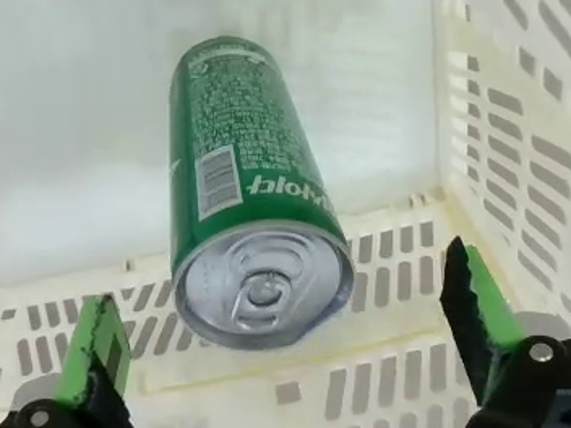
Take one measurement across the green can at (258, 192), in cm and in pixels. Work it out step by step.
Actual size ≈ 4.9 cm
Opposite edges: (169, 194), (326, 191)
Apparent size = √((326 - 169)² + (194 - 191)²) = 157 px
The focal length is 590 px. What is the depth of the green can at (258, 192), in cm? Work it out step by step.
Depth = focal length × actual size / apparent size = 590 × 4.9 / 157 = 18.4 cm
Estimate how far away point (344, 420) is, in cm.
21.7
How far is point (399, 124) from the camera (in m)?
0.292
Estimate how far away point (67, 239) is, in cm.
31.0
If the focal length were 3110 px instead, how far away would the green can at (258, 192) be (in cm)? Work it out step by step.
Depth = focal length × actual size / apparent size = 3110 × 4.9 / 157 = 97.1 cm
